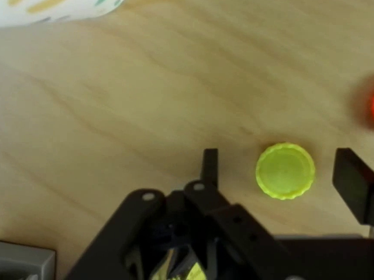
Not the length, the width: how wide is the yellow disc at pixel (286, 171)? 3.2 cm
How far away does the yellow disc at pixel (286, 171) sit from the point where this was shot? 17.2 cm
